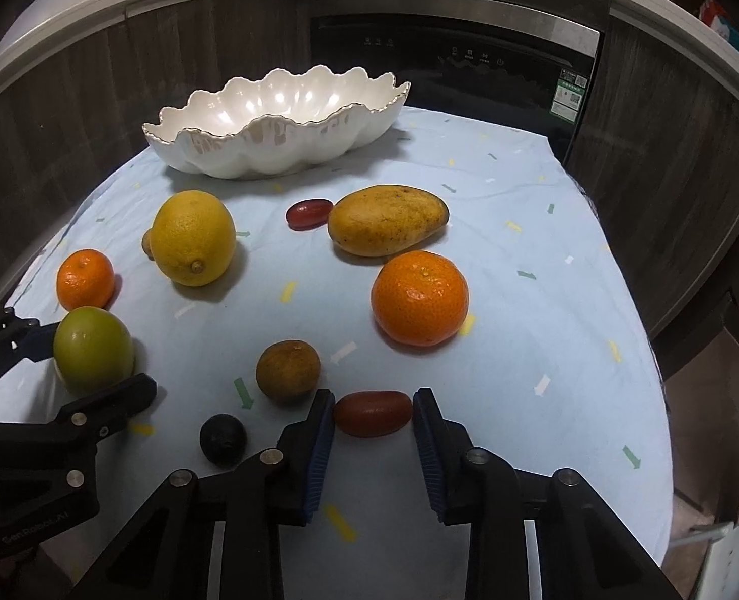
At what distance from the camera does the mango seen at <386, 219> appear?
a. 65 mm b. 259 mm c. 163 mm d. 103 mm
c.
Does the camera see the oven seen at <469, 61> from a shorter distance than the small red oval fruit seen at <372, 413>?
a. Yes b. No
b.
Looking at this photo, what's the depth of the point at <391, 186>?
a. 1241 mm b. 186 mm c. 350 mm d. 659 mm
b.
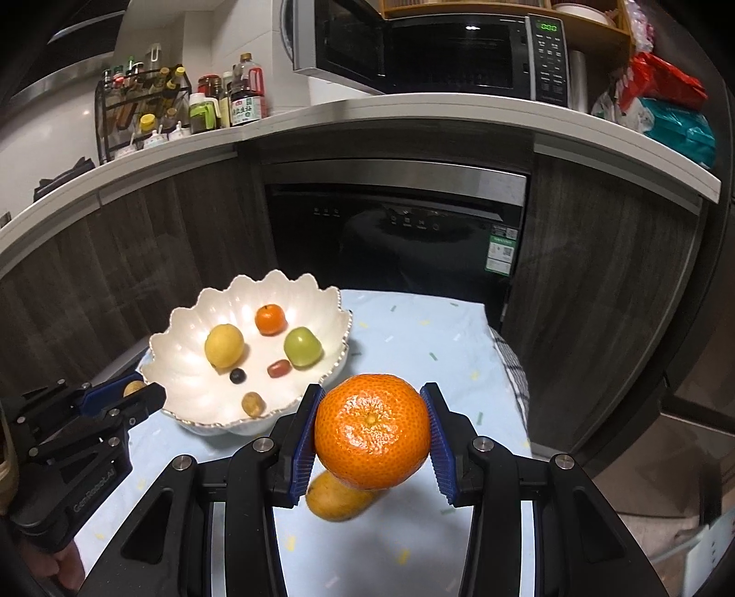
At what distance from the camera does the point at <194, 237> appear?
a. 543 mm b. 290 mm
a.
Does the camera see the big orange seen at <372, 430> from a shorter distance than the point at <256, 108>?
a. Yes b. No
a.
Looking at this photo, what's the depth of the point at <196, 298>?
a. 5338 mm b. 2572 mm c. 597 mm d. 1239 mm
c.
